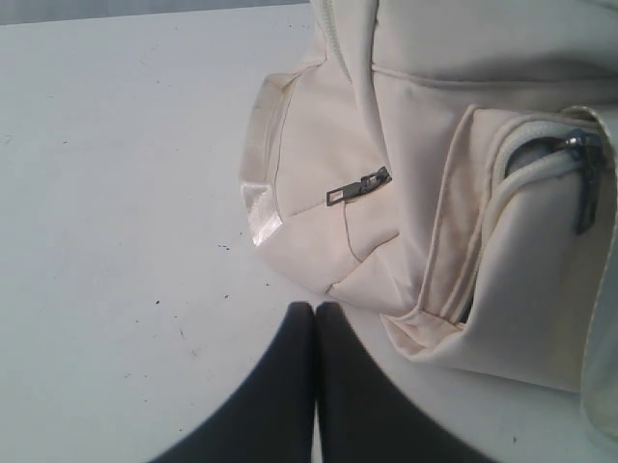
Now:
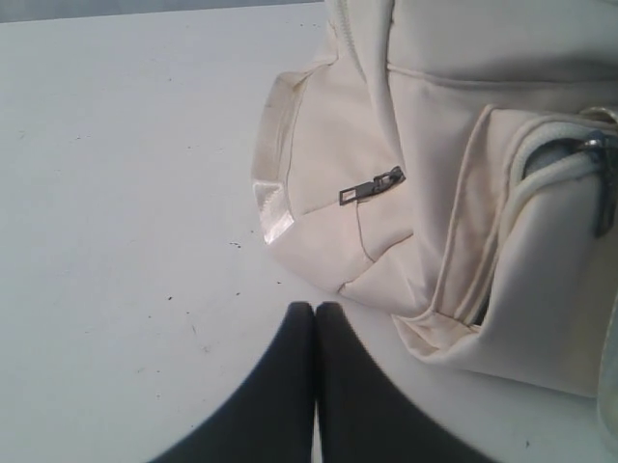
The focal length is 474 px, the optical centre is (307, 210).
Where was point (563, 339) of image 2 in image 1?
[547, 335]
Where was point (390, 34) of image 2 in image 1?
[375, 35]
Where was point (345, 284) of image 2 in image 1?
[333, 284]
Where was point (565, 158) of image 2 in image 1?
[546, 157]
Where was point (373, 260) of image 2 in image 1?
[360, 261]
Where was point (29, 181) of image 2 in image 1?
[14, 184]
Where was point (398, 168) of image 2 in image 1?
[384, 168]
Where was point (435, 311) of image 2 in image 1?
[422, 309]
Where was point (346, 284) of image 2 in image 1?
[334, 284]
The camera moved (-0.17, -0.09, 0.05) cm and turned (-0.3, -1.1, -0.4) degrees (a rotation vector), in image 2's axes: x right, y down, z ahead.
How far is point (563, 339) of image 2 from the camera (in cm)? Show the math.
In image 1: (547, 335)
Lens distortion: small
With the camera's turn undone = (547, 335) rotated by (0.3, 1.1, 0.4) degrees = (557, 335)
Parallax in x = 557 - 563 = -6 px, too small to triangulate
Depth: about 17.7 cm
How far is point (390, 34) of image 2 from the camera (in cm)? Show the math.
In image 1: (375, 35)
Lens distortion: small
With the camera's turn undone = (375, 35) rotated by (0.3, 1.1, 0.4) degrees = (386, 32)
Parallax in x = 386 - 390 = -4 px, too small to triangulate
Depth: about 17.0 cm
